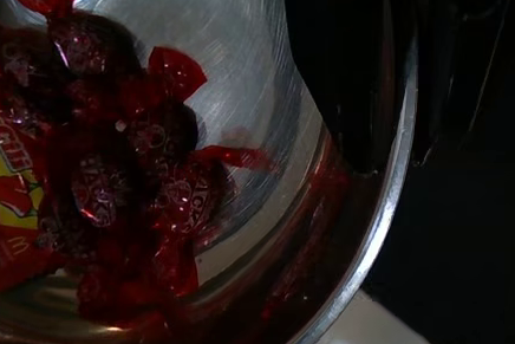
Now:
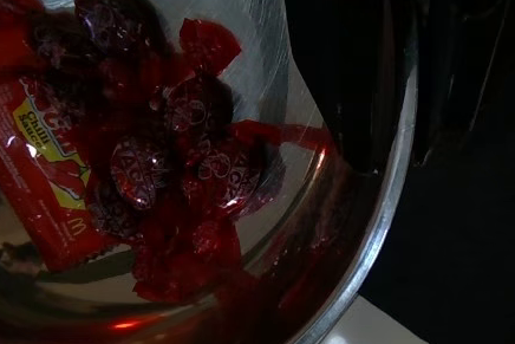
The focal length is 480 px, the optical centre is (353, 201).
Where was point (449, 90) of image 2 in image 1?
on the gripper
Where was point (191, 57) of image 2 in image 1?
moved
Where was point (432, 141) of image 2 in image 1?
on the gripper
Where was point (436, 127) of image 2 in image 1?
on the gripper
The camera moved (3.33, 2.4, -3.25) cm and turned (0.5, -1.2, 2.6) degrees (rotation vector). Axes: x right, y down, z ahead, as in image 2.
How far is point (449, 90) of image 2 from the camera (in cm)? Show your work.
Match in image 1: it moves with the camera, so can't triangulate
Depth by eye ≈ 7.3 cm
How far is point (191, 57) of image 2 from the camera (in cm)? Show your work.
Match in image 1: it moved, so can't triangulate
Depth by eye ≈ 15.1 cm
